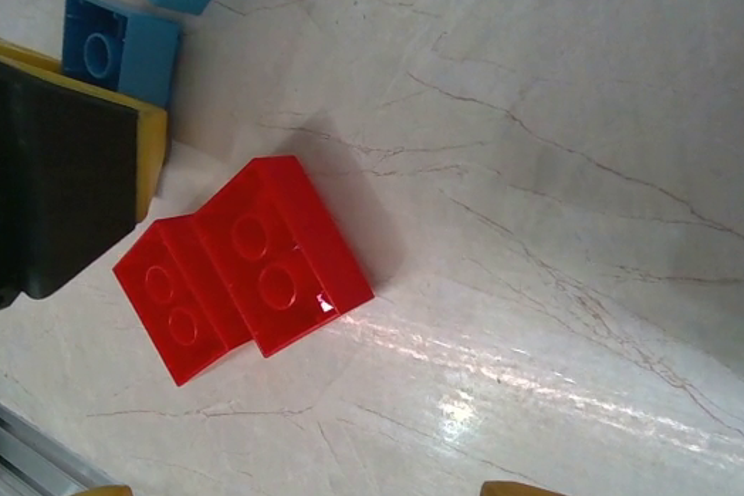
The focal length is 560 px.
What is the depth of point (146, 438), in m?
0.249
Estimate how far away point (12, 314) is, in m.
0.292
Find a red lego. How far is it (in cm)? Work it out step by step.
Pixel: (288, 267)
Edges: (236, 176), (320, 326)
Apparent size = sqrt((320 - 236)**2 + (326 - 176)**2) = 172 px
True size ~ 4.7 cm
Distance from the camera = focal length * true size / apparent size = 560 * 4.7 / 172 = 15.3 cm
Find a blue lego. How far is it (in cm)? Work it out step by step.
Pixel: (121, 47)
Edges: (64, 29), (174, 66)
Apparent size = sqrt((174 - 64)**2 + (66 - 29)**2) = 116 px
True size ~ 3.6 cm
Distance from the camera = focal length * true size / apparent size = 560 * 3.6 / 116 = 17.4 cm
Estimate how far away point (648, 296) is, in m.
0.123
